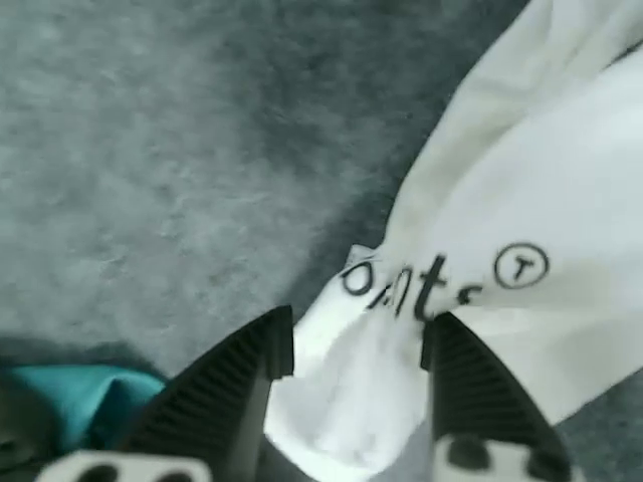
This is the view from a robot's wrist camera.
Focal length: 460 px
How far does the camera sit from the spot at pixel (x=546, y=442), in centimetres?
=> About 7.8 centimetres
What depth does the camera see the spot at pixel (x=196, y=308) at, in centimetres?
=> About 18.9 centimetres
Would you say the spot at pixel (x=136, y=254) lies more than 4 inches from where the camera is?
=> Yep
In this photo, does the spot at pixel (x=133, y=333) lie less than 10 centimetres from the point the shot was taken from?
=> Nope
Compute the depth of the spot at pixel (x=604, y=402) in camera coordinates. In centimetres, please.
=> About 20.3 centimetres
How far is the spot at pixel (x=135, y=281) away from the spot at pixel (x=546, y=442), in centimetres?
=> About 15.3 centimetres
